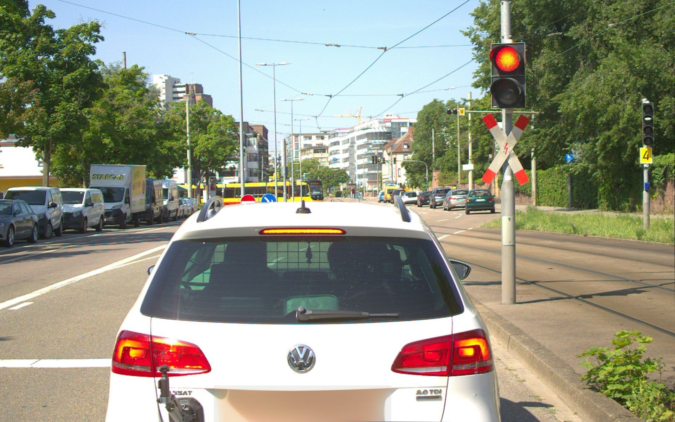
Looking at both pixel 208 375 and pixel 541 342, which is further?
pixel 541 342

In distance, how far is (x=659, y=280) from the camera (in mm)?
17156

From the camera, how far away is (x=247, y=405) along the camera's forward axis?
15.4 ft

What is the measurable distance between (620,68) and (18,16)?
2988cm

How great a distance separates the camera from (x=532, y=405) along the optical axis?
27.7 ft

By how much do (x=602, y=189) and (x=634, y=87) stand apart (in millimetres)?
12790

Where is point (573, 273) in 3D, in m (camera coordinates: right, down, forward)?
(3.79, 1.05, 19.18)

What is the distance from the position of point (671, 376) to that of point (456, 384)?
12.9ft

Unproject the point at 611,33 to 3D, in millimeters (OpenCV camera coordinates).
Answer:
(12643, -7864, 55113)

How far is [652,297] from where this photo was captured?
1472 cm

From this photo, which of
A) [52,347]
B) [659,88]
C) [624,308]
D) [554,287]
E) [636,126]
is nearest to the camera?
[52,347]

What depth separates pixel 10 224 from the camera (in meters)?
37.2

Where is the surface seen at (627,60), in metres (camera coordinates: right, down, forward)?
(12.79, -6.37, 52.80)

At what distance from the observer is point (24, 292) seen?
1825 centimetres

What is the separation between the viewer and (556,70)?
5896 cm

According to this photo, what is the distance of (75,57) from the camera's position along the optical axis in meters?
55.6

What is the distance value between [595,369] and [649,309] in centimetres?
562

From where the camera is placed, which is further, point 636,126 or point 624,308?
point 636,126

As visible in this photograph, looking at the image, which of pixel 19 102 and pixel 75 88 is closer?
pixel 19 102

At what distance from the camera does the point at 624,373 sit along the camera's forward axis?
7917 mm

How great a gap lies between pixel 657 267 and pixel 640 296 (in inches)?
215

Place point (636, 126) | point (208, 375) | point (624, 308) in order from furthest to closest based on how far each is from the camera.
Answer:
point (636, 126), point (624, 308), point (208, 375)

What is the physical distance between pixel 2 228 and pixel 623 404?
3149 centimetres
